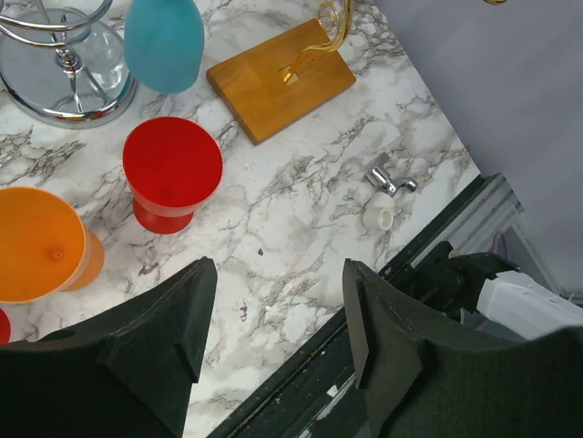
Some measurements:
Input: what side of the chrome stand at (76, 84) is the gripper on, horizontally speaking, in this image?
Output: right
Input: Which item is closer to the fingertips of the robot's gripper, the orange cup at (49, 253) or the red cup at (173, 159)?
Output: the red cup
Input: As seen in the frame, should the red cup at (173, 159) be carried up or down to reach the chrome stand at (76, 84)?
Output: up
